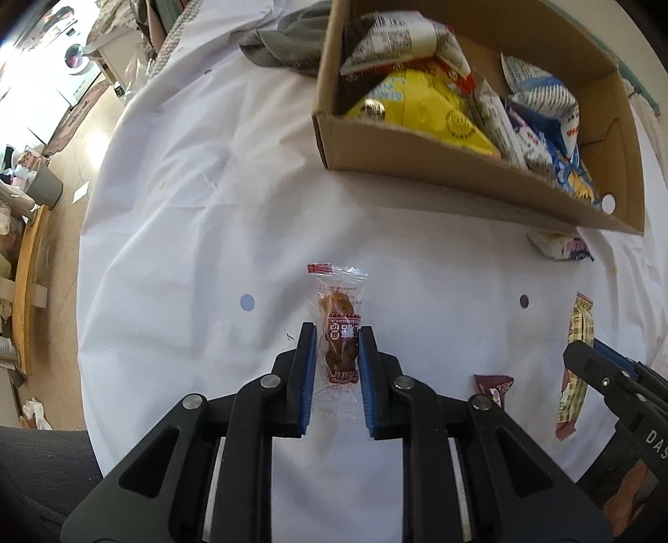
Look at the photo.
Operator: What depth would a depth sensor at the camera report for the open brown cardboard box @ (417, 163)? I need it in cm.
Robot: 12.8 cm
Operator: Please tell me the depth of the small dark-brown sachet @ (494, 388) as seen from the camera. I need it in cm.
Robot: 12.4 cm
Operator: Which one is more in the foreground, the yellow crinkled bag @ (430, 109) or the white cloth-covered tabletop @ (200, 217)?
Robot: the yellow crinkled bag
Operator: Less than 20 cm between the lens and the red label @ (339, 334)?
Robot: yes
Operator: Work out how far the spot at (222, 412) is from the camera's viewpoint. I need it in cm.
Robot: 6.7 cm
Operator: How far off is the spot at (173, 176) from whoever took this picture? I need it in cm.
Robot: 17.2 cm
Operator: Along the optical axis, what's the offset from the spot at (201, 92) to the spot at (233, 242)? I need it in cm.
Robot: -4.0 cm
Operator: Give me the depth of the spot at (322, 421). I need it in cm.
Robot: 13.0 cm
